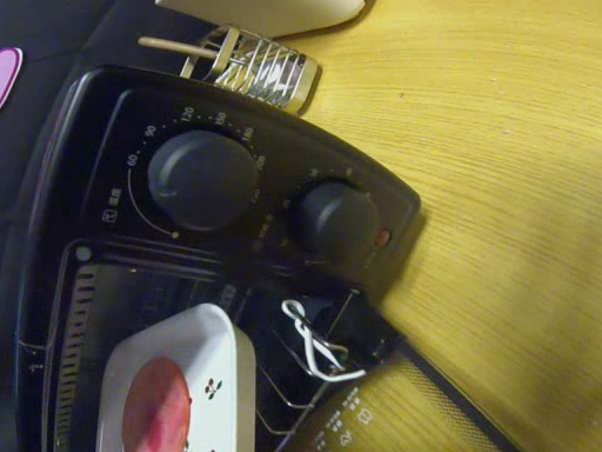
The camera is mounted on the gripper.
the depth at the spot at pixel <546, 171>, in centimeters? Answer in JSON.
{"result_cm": 18.6}

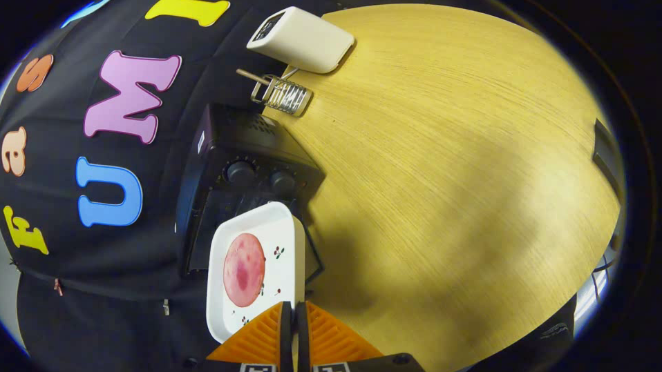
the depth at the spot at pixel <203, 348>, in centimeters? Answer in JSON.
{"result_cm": 64.1}

